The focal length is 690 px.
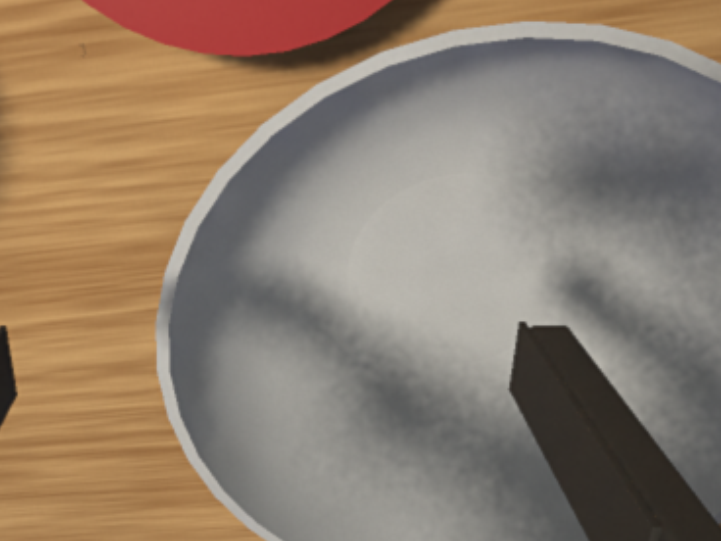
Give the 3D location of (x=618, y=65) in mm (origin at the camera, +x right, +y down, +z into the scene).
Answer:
(54, -44, 150)

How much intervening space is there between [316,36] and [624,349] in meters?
0.130

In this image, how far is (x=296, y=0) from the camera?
145mm

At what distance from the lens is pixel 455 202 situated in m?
0.194

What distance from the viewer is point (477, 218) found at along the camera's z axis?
0.646 ft

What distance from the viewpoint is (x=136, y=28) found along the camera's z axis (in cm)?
14.4

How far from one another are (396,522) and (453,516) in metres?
0.017

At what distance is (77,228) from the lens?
193 millimetres

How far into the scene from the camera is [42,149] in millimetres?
181

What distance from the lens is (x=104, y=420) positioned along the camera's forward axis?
0.228m

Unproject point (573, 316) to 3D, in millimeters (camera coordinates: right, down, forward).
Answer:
(61, 13, 214)

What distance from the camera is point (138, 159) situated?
18.4cm
